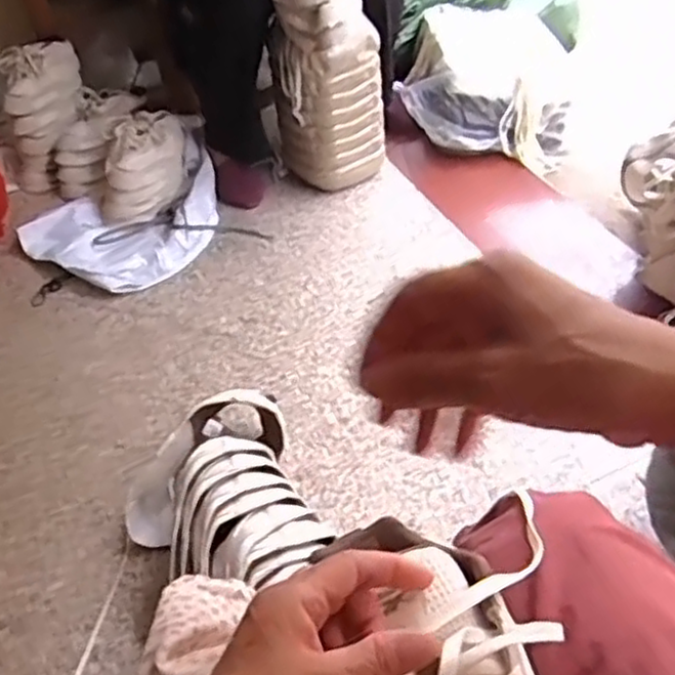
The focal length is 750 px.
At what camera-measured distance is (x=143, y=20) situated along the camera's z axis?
1.837 meters

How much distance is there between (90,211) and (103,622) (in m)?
0.879

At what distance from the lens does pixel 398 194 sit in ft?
4.776

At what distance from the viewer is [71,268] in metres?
1.350

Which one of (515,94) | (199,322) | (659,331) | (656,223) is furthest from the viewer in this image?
(515,94)

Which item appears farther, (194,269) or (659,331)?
(194,269)

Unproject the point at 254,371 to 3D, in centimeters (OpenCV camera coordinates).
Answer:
(-12.9, 5.2, 116.0)

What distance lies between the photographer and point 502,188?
1551 mm

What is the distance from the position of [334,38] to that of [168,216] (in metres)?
0.462

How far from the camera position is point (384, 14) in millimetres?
1370

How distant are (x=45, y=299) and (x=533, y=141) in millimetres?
989

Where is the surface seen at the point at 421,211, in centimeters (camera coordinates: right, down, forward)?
(16.1, -24.2, 143.8)

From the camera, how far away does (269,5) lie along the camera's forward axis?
1351mm

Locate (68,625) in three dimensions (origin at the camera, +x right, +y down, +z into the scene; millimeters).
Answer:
(-325, 347, 900)

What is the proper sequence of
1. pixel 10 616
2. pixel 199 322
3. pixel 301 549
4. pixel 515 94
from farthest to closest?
pixel 515 94 → pixel 199 322 → pixel 10 616 → pixel 301 549

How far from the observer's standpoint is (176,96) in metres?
1.912

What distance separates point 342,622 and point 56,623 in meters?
0.651

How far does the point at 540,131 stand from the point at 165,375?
0.882 meters

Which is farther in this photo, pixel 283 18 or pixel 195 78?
pixel 195 78

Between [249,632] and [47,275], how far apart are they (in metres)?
1.205

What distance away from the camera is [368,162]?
150.1cm

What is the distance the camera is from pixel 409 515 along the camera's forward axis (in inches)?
37.68
